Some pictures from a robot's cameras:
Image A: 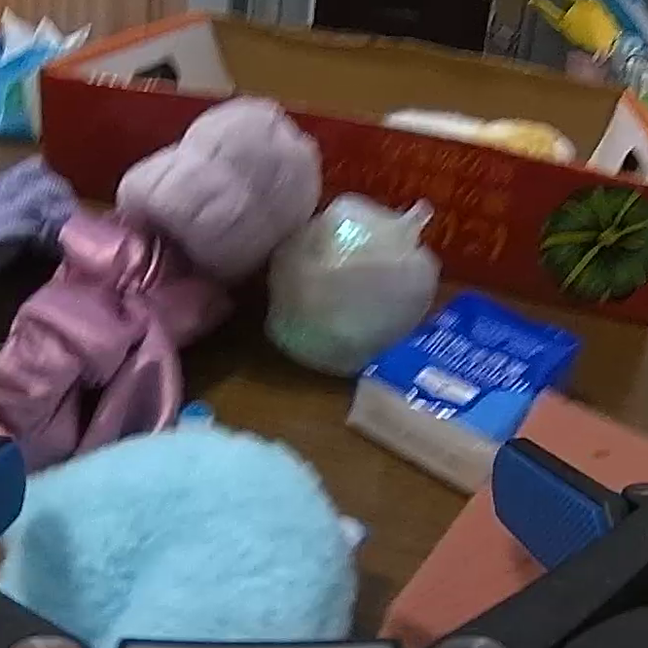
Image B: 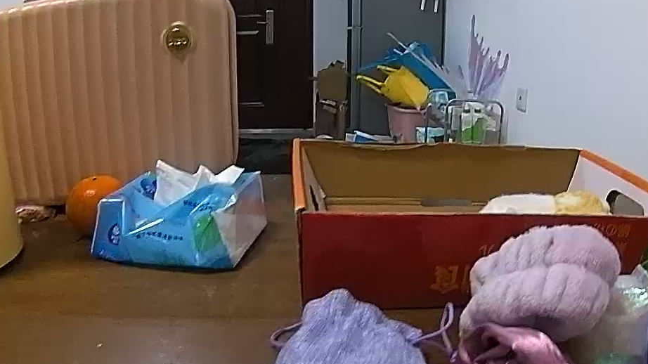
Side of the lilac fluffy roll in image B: right.
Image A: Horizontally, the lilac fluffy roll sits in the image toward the left.
